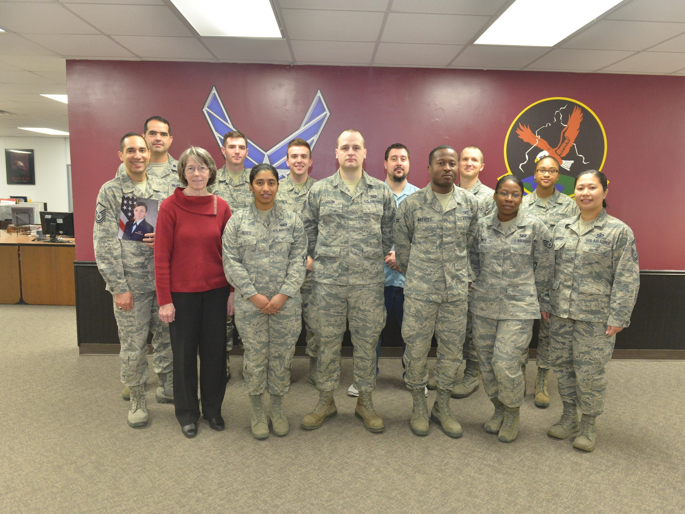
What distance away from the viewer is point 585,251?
2570mm

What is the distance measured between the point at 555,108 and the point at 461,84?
3.33 feet

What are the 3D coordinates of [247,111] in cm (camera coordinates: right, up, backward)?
(-97, 148, -426)

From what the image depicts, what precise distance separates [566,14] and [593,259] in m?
1.88

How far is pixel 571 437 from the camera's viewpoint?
9.15 feet

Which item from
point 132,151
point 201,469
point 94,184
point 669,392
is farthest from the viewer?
point 94,184

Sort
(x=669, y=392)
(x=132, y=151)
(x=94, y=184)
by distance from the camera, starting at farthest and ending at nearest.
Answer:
1. (x=94, y=184)
2. (x=669, y=392)
3. (x=132, y=151)

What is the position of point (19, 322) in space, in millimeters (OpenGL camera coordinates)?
(-3988, -812, -5206)

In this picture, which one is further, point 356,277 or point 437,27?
point 437,27

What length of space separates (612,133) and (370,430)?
3.95m

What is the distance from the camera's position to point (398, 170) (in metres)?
3.52

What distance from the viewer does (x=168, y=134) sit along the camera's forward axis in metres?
3.16

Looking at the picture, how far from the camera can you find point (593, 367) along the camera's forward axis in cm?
255

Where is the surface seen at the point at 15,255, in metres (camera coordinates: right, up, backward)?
(-4.56, 0.02, -5.89)

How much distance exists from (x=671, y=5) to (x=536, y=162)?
5.71 feet

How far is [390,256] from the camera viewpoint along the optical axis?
3.39 meters

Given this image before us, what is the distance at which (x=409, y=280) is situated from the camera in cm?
270

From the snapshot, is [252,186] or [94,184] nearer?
[252,186]

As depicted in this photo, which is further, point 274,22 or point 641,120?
point 641,120

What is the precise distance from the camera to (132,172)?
2.91 meters

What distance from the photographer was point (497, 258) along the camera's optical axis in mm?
2617

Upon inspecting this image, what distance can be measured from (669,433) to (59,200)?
13.5 meters

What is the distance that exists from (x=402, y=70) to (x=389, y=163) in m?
1.32
